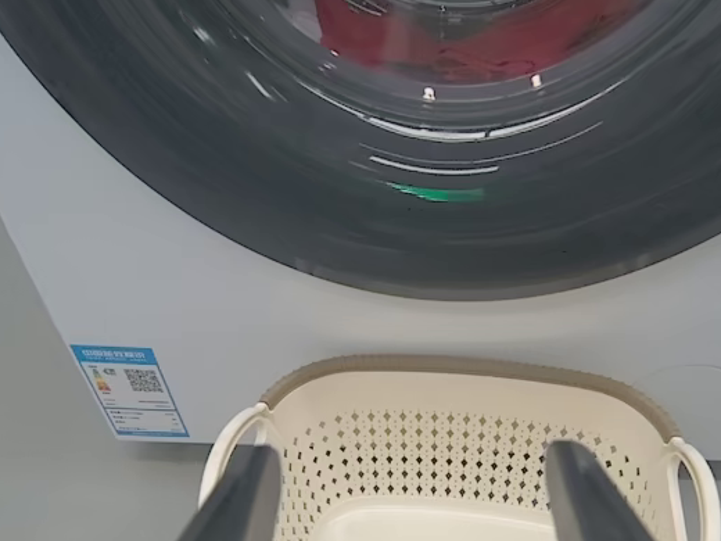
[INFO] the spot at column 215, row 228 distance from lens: 41.0 centimetres.
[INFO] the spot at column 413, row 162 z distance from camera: 38.4 centimetres.
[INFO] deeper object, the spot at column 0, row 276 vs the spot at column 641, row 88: The spot at column 0, row 276.
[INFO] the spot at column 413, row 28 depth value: 41.2 centimetres.
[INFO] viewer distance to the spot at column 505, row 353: 47.6 centimetres.
